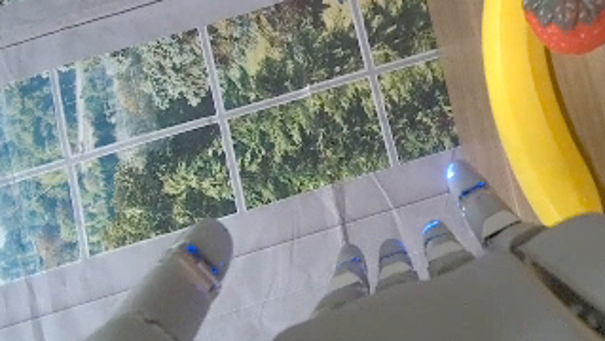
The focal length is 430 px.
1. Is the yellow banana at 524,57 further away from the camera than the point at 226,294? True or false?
False.
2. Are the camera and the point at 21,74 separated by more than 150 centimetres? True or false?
False.
